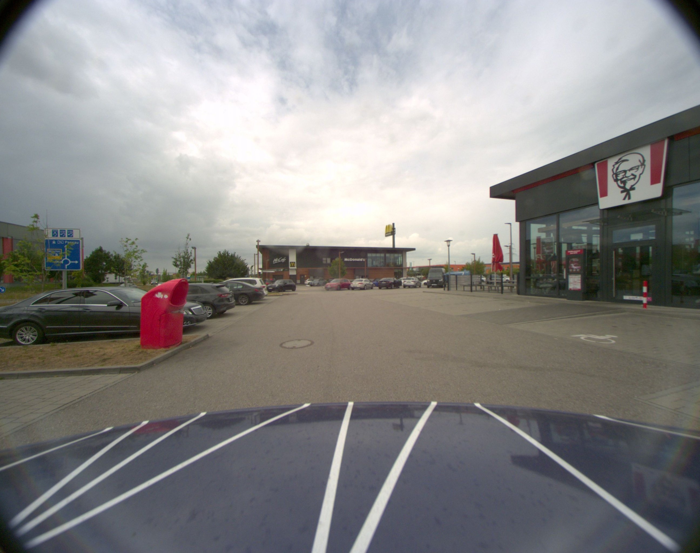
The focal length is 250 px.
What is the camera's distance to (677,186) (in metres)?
8.02

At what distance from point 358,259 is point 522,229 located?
170 feet

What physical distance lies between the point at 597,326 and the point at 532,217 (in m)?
7.89

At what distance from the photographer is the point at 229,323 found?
9.35m

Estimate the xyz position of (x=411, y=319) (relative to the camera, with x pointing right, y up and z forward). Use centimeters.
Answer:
(215, -145, 879)

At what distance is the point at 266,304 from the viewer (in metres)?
15.7

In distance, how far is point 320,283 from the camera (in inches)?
2011

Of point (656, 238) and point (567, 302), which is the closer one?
point (656, 238)

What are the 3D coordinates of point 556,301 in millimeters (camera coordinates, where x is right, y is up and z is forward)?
(9520, -1030, 11423)

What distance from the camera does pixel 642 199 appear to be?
874cm

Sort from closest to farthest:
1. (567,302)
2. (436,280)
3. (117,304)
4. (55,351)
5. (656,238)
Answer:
(55,351)
(117,304)
(656,238)
(567,302)
(436,280)

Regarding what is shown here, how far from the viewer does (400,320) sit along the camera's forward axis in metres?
8.76

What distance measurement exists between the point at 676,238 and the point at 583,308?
314cm

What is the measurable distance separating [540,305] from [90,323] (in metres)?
15.7

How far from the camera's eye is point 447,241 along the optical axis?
19553mm

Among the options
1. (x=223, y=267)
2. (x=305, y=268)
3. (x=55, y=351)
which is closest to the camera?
(x=55, y=351)

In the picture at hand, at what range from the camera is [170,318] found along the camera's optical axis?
529cm

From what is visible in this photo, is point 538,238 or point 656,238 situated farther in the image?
point 538,238

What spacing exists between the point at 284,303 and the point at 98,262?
65506 millimetres

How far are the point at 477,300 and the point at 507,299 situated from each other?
55.1 inches

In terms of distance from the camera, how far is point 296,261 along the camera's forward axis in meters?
60.3

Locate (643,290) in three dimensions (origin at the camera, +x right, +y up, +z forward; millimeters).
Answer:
(9746, -369, 8197)

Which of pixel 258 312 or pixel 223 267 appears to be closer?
pixel 258 312
